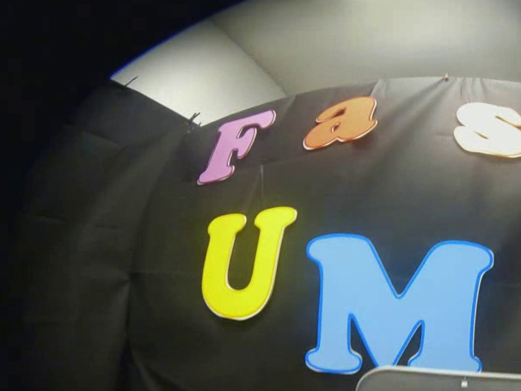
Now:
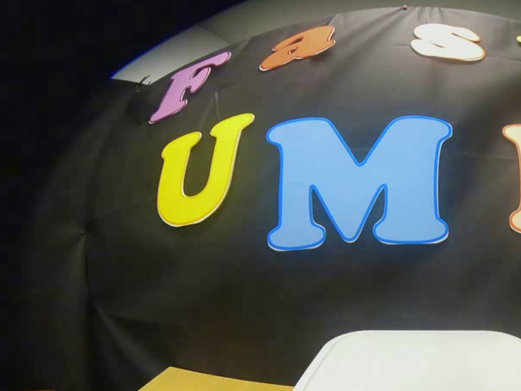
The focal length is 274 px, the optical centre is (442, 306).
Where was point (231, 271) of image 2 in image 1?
[269, 373]
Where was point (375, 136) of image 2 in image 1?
[415, 265]
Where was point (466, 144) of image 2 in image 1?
[507, 272]
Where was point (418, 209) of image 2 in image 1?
[453, 347]
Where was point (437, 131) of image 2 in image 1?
[477, 261]
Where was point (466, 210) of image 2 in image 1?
[500, 347]
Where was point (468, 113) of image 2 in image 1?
[511, 231]
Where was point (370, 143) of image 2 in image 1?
[409, 273]
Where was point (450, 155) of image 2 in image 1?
[490, 287]
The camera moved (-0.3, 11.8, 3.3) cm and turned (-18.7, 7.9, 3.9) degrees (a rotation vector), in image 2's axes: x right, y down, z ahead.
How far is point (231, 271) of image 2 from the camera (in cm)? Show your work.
Same point in image 1: (269, 373)
Lens distortion: too large to triangulate
Estimated depth ≈ 43.4 cm
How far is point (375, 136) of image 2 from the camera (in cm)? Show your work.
Same point in image 1: (415, 265)
Lens distortion: too large to triangulate
Estimated depth ≈ 40.3 cm
